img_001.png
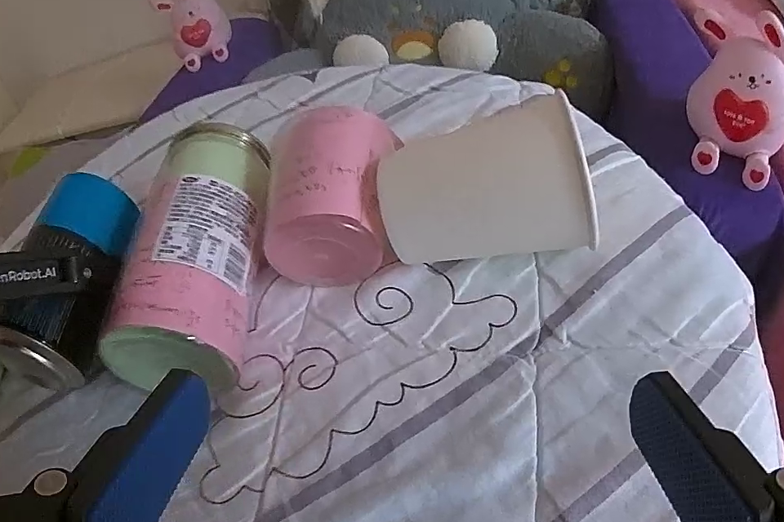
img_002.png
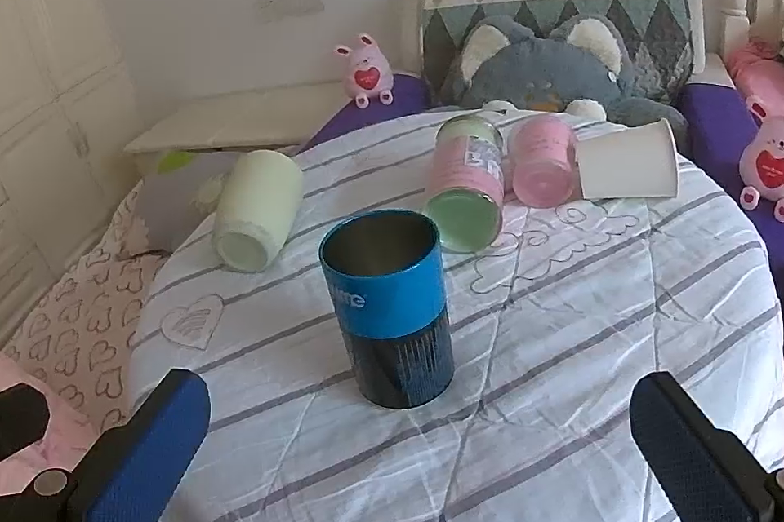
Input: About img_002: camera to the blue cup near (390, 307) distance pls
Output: About 258 millimetres.
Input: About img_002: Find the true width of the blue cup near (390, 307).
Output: About 61 millimetres.
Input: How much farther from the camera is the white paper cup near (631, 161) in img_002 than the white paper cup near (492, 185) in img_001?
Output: 205 millimetres.
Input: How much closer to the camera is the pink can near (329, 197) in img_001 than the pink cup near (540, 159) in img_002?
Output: 210 millimetres.
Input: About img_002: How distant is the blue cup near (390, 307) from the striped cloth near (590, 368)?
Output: About 139 millimetres.
